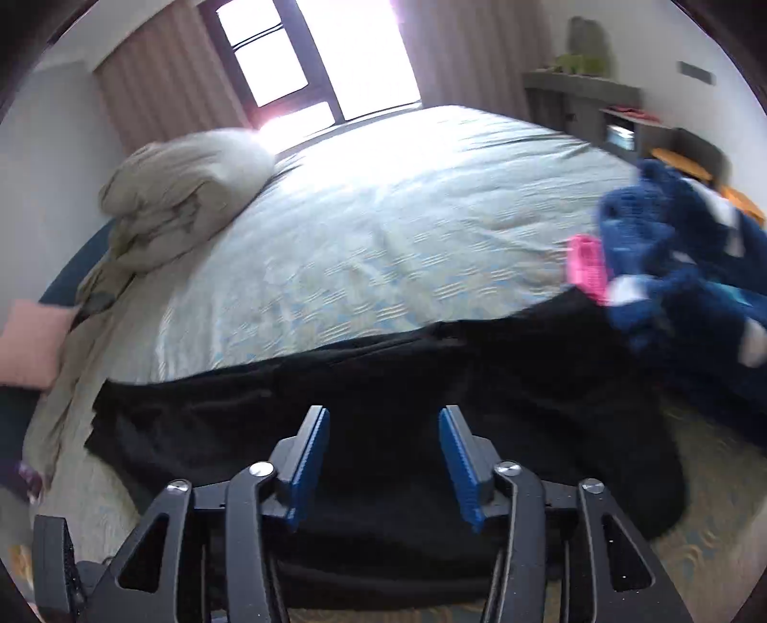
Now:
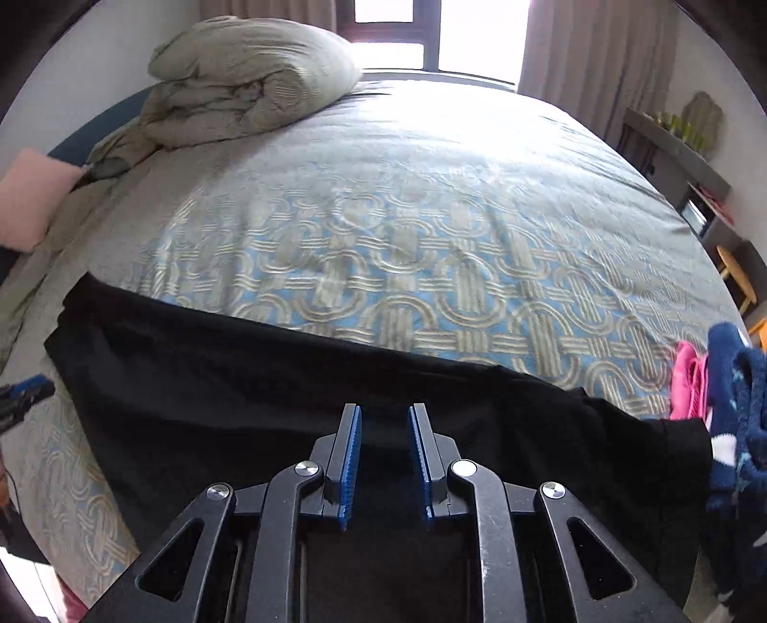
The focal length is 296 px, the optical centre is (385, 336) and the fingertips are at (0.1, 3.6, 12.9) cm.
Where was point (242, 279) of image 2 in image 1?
[214, 346]
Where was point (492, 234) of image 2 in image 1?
[376, 243]
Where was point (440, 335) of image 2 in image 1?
[339, 327]
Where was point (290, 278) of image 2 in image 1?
[243, 333]
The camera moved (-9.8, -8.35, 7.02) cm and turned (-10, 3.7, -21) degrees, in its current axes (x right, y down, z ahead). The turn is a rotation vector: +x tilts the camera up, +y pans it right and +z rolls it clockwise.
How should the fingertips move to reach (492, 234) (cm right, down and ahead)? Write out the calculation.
In image 1: (376, 243)
Lens distortion: too large to triangulate
Depth by eye ≈ 30.6 cm
Right of the camera ≈ 12.2 cm
Down from the camera ≈ -11.5 cm
From the fingertips = (right, down, depth) - fingertips = (12.2, -11.5, 30.6) - (0.1, 3.6, 12.9) = (12.1, -15.1, 17.7) cm
Would the fingertips close on that exact spot? no
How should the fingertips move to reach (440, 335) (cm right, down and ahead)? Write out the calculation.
In image 1: (339, 327)
Lens distortion: small
Corrected for the turn = (339, 327) rotated by (10, -3.7, 21) degrees = (334, 255)
Shift in x = 334 - 440 = -106 px
Pixels from centre = 334 - 385 = -51 px
Depth = (focal length · move right - pixels from centre · move ahead) / shift = (296 · (-9.8) - (-51) · 7.02) / (-106) = (-2900.8 - (-358.02)) / (-106) = -2542.78 / (-106) = 24.0 cm
Right of the camera = (x - centre x) · depth / focal length = (440 - 385) · 24.0 / 296 = 4.5 cm
Down from the camera = (y - centre y) · depth / focal length = (335 - 336) · 24.0 / 296 = -0.1 cm
From the fingertips = (right, down, depth) - fingertips = (4.5, -0.1, 24.0) - (0.1, 3.6, 12.9) = (4.4, -3.7, 11.1) cm
Would the fingertips close on that exact spot? no
